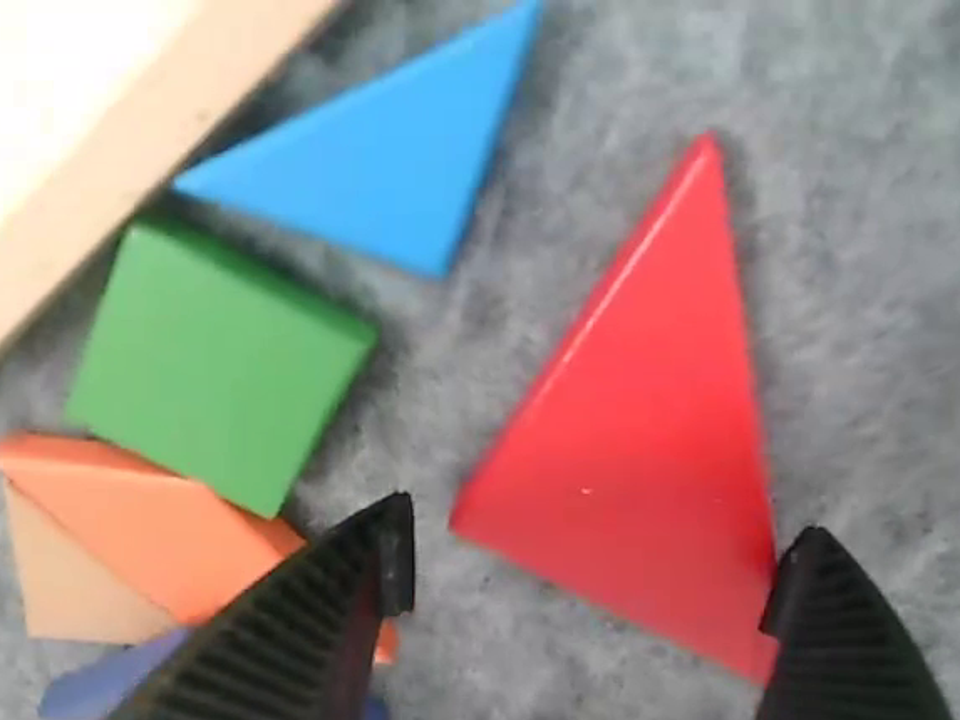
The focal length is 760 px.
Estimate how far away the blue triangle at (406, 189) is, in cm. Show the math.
Physical size ≈ 2.5 cm
Edge pixels: (354, 87), (447, 269)
Size in the image = √((447 − 354)² + (269 − 87)²) = 204 px
Depth = focal length × physical size ÷ size in the image = 760 × 2.5 ÷ 204 = 9.3 cm
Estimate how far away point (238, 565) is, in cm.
13.2
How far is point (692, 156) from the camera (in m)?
0.10
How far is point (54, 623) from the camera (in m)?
0.14
